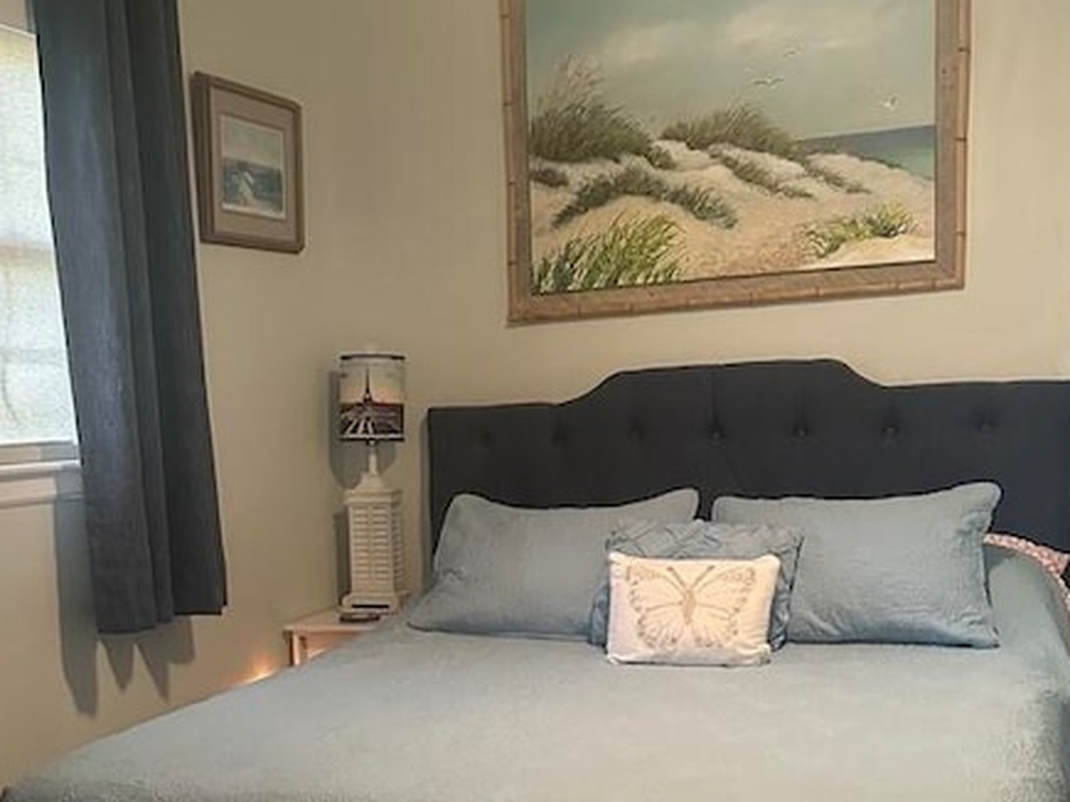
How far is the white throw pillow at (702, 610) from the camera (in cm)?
299.0
